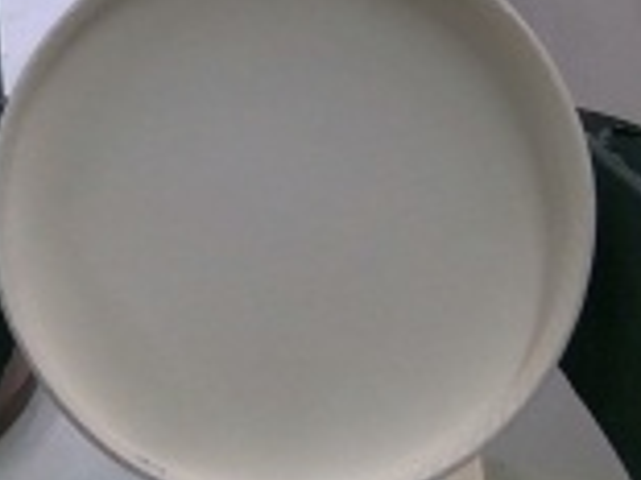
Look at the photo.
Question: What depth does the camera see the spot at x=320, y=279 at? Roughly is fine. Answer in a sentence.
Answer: From the viewpoint of this photo, the spot at x=320, y=279 is 8 cm away.

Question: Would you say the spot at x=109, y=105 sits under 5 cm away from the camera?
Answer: No.

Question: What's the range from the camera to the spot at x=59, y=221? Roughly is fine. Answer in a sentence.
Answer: From where the picture was taken, the spot at x=59, y=221 is about 8 cm away.

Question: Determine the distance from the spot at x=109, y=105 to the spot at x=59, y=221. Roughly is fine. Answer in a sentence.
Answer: The actual distance between the spot at x=109, y=105 and the spot at x=59, y=221 is close to 1 cm.

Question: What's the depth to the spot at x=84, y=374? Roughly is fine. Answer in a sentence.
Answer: From where the picture was taken, the spot at x=84, y=374 is about 8 cm away.

